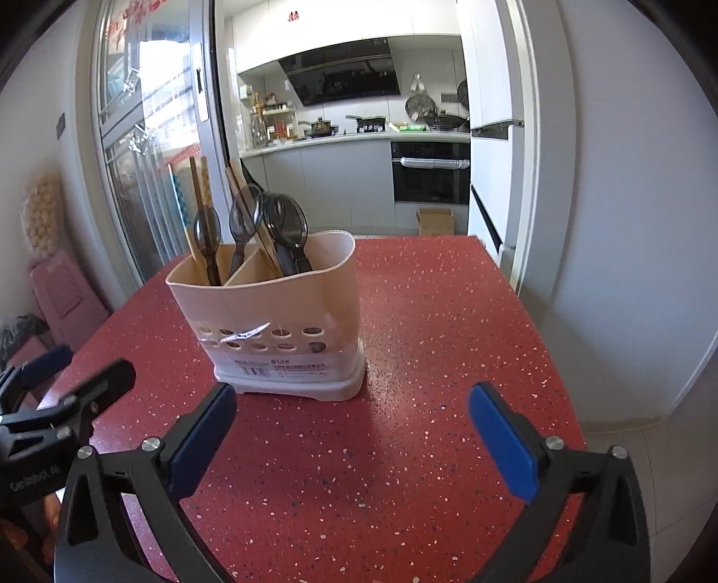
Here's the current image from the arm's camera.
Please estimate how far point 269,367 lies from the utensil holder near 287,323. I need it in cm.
6.1 cm
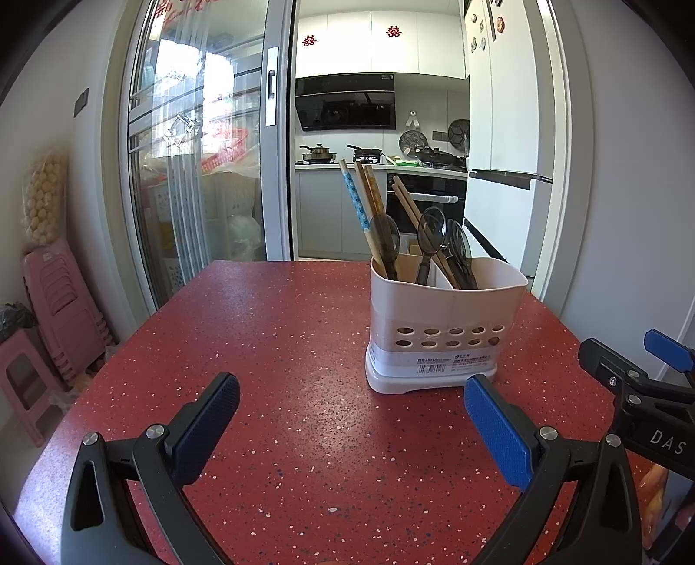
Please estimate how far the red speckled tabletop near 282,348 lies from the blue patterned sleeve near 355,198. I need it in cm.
21.1 cm
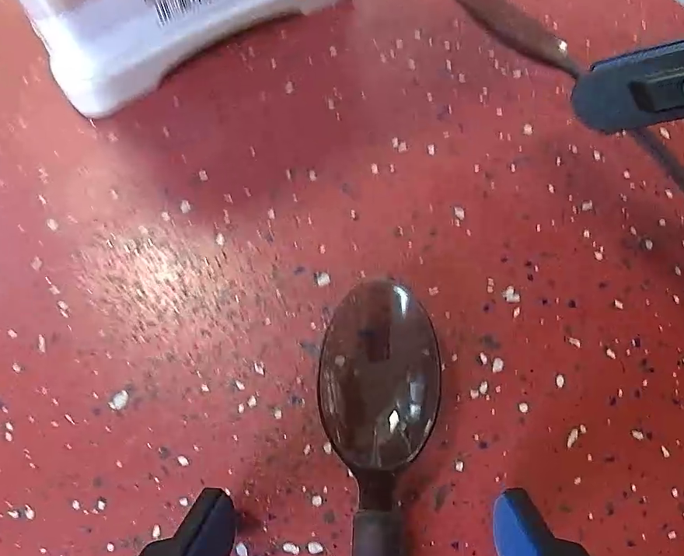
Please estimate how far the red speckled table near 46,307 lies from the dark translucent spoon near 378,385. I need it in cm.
13.7 cm
